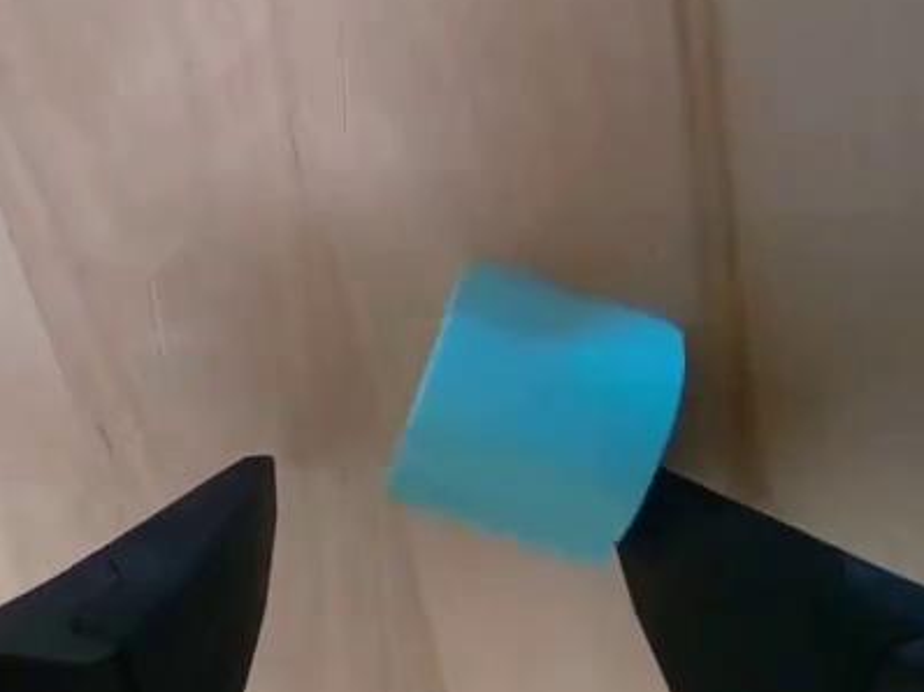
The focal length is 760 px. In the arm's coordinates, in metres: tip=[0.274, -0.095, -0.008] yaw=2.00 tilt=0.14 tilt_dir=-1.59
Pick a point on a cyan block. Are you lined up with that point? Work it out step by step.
Cyan block: pixel (537, 414)
Going straight down, the gripper lands at: (446, 495)
Offset right in the image ≈ 0.011 m
Offset up in the image ≈ 0.020 m
Image right, in the arm's axes = (cos(yaw), sin(yaw)) = (cos(2.00), sin(2.00)) = (-0.416, 0.909)
Image up, in the arm's axes = (-sin(yaw), cos(yaw)) = (-0.909, -0.416)
Move = offset right × image right + offset up × image up = 0.011 × (-0.416, 0.909) + 0.020 × (-0.909, -0.416) = (-0.023, 0.002) m
Goal = tip + move = (0.274, -0.095) + (-0.023, 0.002) = (0.251, -0.093) m
Length of the move = √((-0.023)² + 0.002²) = 0.023 m
Lined up (within 0.02 m)? 0.023 ≥ 0.02, so no
